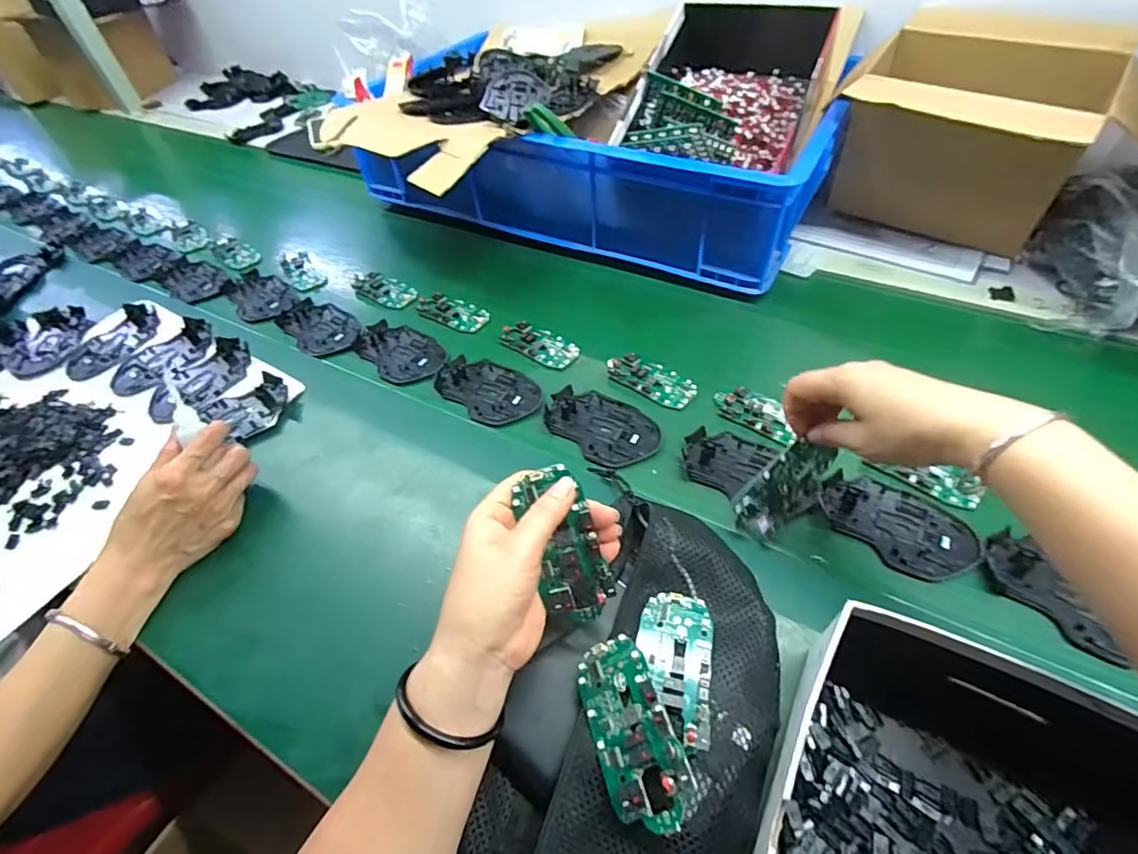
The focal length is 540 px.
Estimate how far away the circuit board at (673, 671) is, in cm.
32.7
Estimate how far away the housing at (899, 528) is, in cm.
43.6
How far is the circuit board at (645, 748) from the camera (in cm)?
30.4
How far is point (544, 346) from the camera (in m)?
0.611
